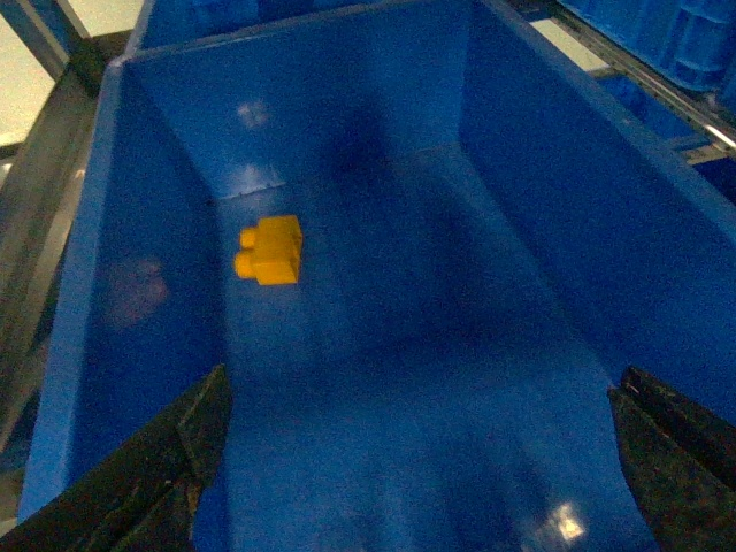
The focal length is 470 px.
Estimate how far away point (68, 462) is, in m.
0.19
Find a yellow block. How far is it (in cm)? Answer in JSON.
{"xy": [273, 248], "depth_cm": 44.1}
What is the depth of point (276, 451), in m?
0.35
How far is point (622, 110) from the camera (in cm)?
29.9
